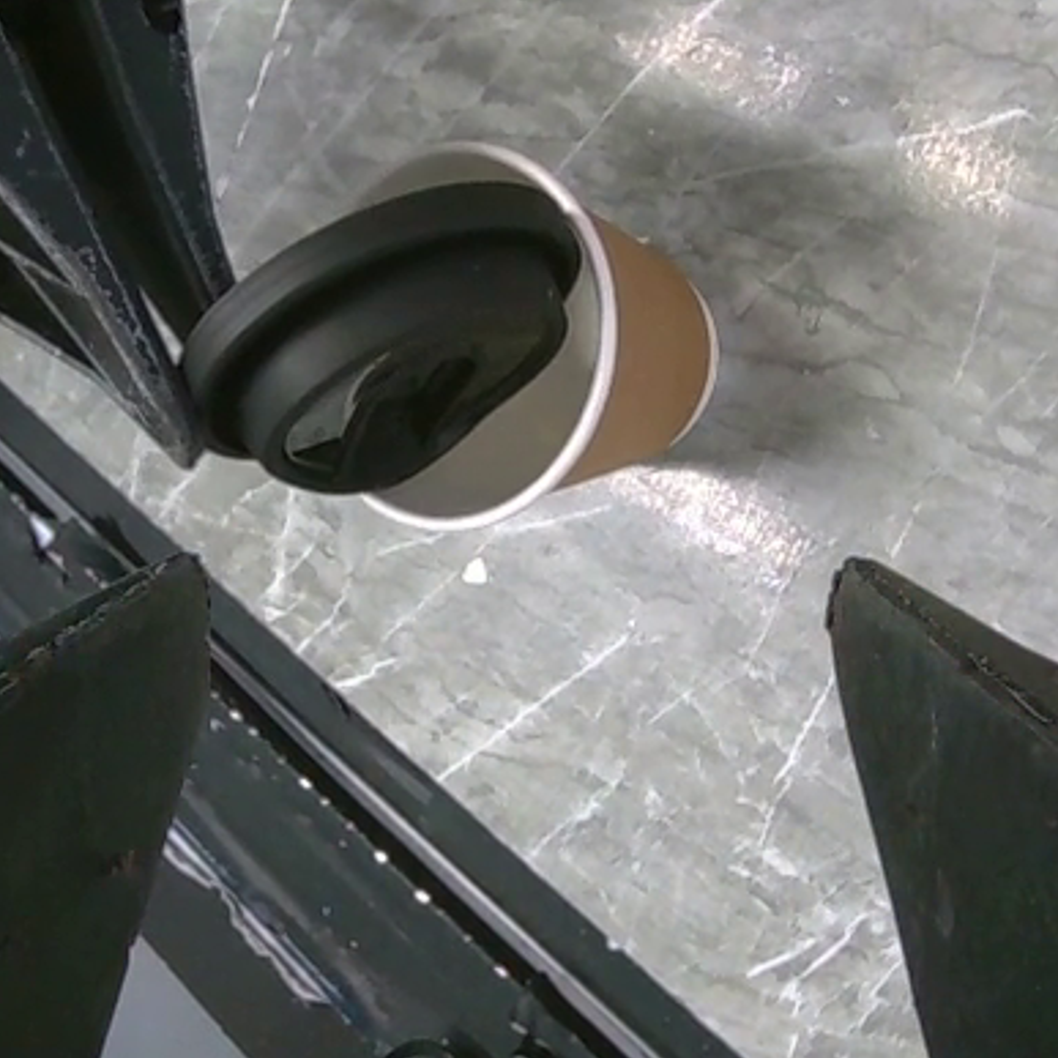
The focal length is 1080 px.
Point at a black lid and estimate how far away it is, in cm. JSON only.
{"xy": [364, 348], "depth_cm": 19.4}
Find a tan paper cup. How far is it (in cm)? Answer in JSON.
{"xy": [627, 386], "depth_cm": 24.0}
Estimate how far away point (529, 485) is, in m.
0.24
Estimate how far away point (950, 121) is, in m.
0.28
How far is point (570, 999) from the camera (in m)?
0.35
